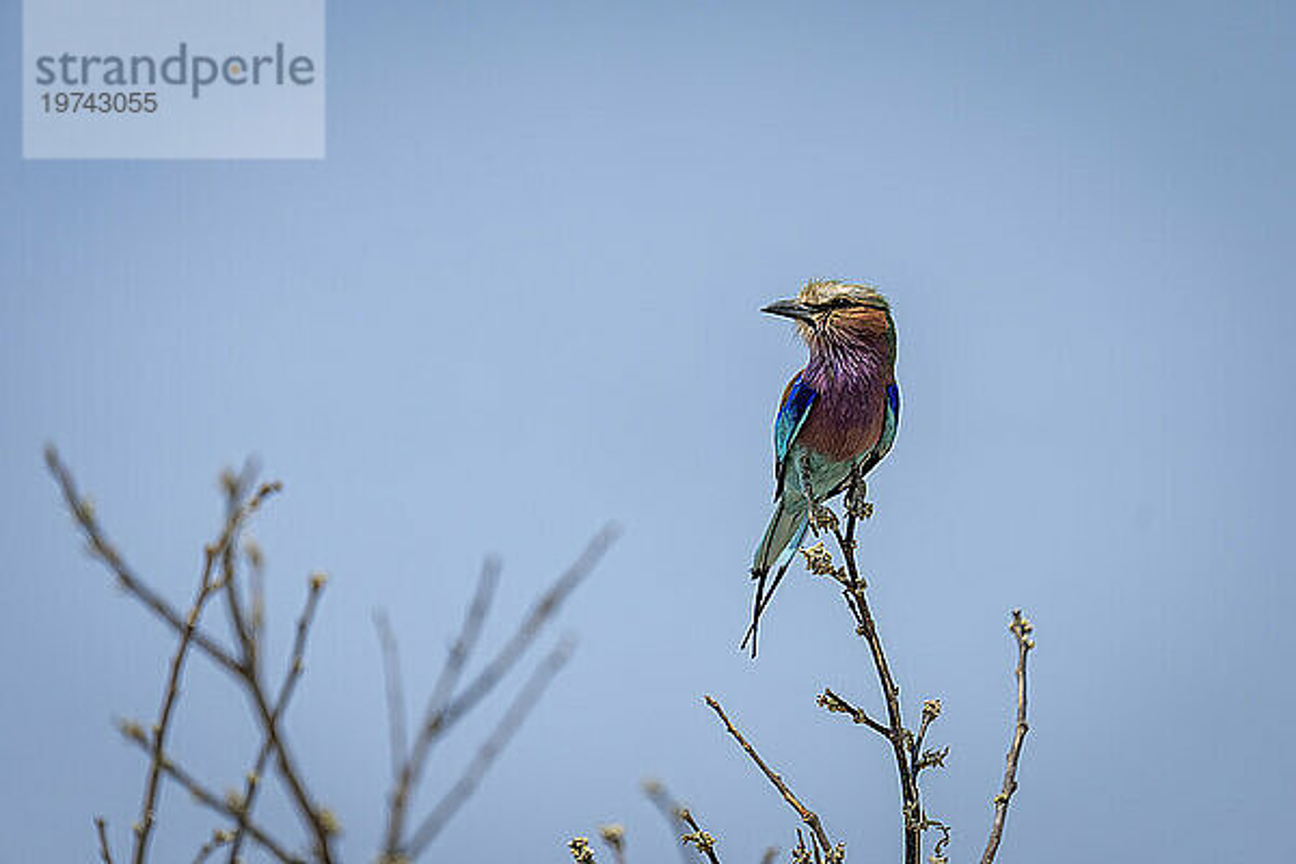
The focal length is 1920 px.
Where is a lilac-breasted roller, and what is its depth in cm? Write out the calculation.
Location: (826, 417)
Edge pixels: (752, 655), (865, 288)
Span in the image = √((865 - 752)² + (655 - 288)²) = 384 px
Physical span ≈ 32.0 cm
Depth = focal length · physical span / span in the image = 1920 · 32.0 / 384 = 160.0 cm
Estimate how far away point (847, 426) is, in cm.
159.2
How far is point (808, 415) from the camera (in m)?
1.60
